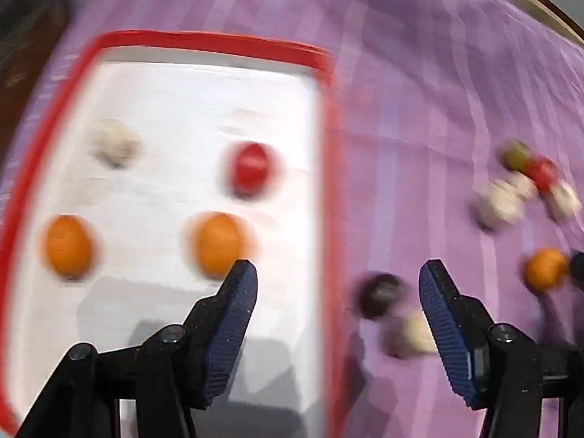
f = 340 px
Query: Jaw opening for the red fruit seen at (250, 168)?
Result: about 23 mm
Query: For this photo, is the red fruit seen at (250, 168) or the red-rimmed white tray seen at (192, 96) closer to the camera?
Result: the red fruit
